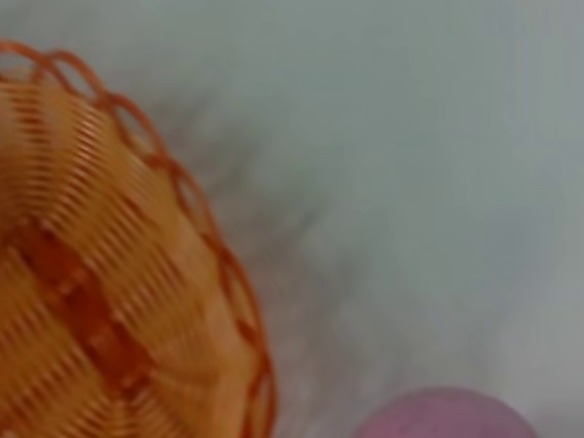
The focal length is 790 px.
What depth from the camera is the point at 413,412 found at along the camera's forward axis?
0.792 ft

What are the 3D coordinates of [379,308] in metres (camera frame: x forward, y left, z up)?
(0.261, -0.028, -0.029)

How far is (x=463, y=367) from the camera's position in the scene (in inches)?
9.88

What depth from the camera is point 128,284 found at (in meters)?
0.270

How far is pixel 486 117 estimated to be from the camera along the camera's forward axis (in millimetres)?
269

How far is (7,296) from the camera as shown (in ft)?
0.908

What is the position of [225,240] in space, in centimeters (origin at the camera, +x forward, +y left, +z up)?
(27.7, 2.3, -0.7)

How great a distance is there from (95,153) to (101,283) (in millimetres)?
45

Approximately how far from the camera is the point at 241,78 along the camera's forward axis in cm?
29.0

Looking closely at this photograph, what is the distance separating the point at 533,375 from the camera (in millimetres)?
246

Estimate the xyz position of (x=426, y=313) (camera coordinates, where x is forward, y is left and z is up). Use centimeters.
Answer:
(25.7, -4.3, -3.0)

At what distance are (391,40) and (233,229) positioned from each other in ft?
0.287

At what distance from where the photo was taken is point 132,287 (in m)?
0.269

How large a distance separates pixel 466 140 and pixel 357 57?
0.049 metres

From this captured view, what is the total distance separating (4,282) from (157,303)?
0.057 metres

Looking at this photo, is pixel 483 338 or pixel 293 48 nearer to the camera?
pixel 483 338

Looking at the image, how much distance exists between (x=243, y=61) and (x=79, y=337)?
0.374 feet

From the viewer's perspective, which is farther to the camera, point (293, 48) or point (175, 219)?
point (293, 48)

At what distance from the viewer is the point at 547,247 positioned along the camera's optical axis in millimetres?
255

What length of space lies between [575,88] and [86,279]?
17.6 centimetres
